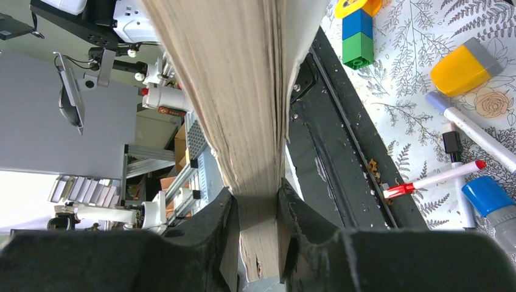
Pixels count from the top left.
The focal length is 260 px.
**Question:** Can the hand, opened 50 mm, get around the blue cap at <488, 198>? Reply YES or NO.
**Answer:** YES

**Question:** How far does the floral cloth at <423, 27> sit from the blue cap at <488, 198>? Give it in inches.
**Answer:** 8.8

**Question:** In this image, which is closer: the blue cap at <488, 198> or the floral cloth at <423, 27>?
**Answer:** blue cap

